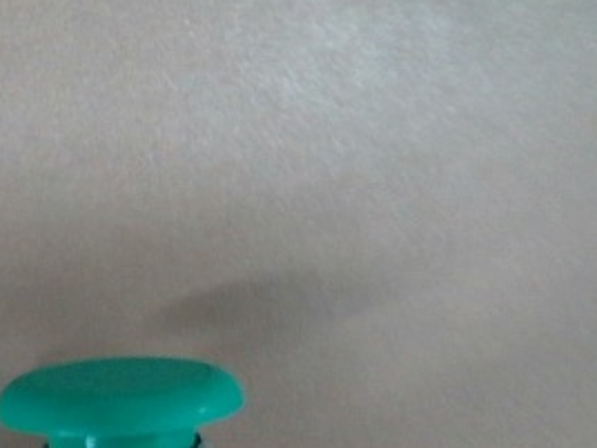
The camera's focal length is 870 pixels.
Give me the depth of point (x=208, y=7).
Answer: 17.2 cm
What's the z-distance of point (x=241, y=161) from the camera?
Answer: 17.5 cm
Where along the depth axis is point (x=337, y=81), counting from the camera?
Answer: 17.6 cm
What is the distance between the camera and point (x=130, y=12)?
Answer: 17.0 cm
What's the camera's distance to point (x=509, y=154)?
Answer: 18.3 cm
